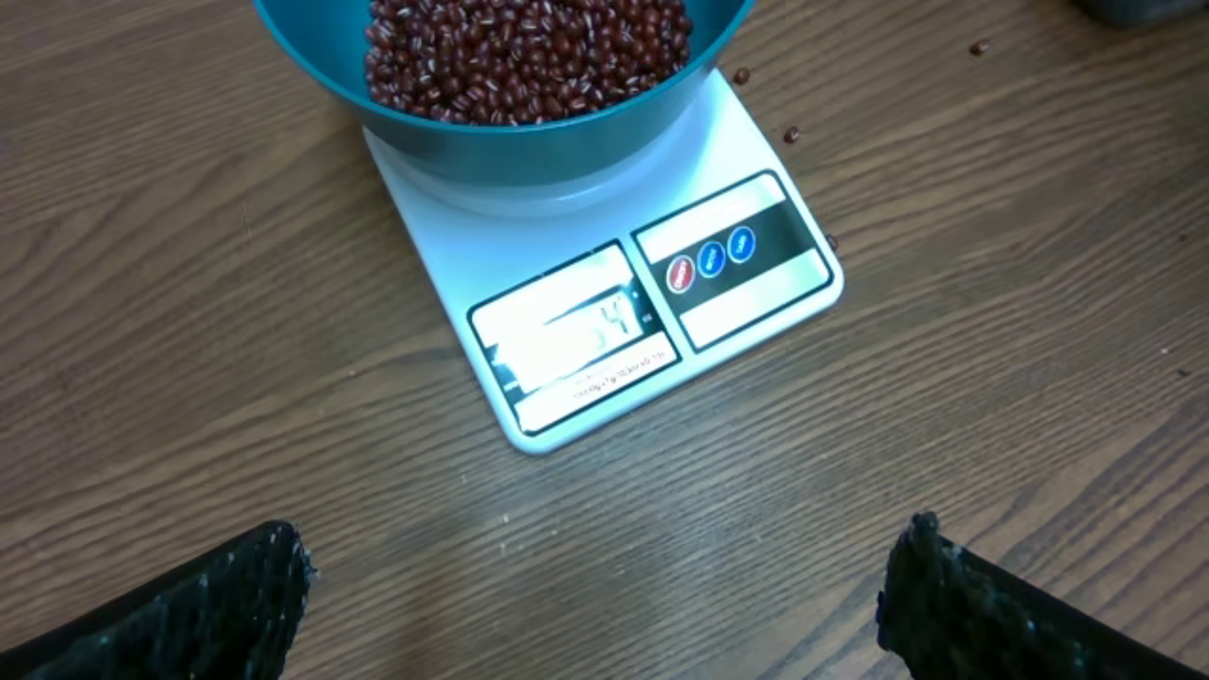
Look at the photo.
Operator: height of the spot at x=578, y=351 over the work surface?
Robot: 1.8 cm.
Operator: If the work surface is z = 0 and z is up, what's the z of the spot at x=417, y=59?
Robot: 5.5 cm.
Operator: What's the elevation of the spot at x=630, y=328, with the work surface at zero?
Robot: 1.8 cm.
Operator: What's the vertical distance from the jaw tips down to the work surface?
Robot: 14.7 cm.
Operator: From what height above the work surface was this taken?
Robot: 24.8 cm.
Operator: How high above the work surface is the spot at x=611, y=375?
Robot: 1.6 cm.
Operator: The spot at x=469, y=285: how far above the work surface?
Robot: 2.2 cm.
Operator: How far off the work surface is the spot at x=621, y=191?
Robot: 2.4 cm.
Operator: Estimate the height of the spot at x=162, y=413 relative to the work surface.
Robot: 0.0 cm.
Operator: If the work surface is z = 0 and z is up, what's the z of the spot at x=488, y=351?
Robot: 2.0 cm.
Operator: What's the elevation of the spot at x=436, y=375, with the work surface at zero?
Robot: 0.0 cm.
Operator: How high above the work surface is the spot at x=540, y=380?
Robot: 1.8 cm.
